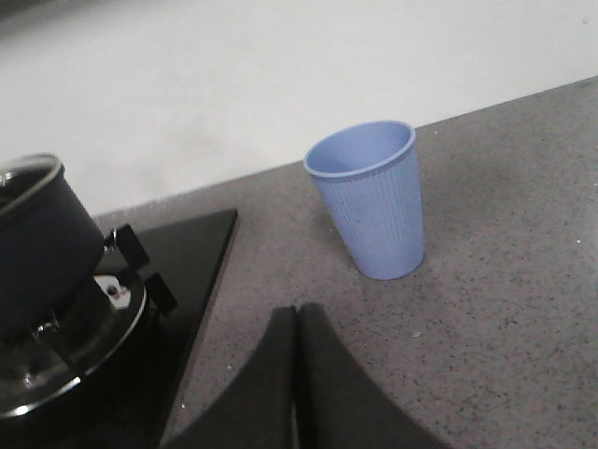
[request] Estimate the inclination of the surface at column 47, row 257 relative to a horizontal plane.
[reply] Roughly 87 degrees
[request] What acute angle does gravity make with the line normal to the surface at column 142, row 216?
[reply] Roughly 0 degrees
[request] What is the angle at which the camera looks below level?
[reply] Roughly 31 degrees
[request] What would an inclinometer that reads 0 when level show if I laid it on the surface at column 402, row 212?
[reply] Roughly 82 degrees
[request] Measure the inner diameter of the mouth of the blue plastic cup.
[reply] Roughly 77 millimetres
